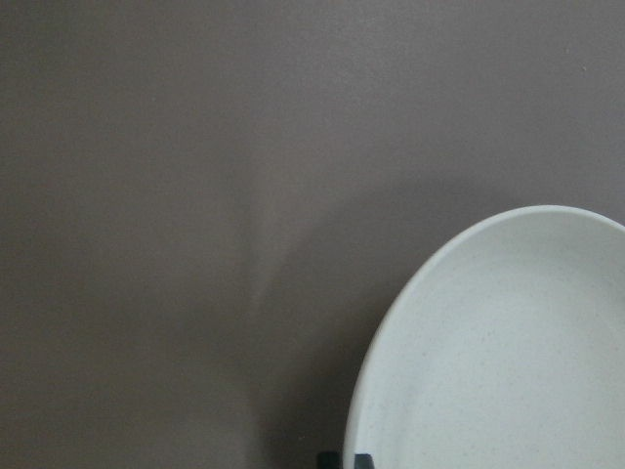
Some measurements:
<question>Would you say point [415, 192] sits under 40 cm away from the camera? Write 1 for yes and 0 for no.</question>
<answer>1</answer>
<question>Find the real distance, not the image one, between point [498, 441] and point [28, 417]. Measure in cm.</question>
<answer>18.5 cm.</answer>
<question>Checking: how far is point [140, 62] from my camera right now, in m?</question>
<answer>0.187 m.</answer>
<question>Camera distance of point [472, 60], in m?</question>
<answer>0.235 m.</answer>
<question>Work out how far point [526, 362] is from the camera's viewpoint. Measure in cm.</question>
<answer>20.4 cm.</answer>
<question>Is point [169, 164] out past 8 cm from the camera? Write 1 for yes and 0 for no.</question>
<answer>1</answer>
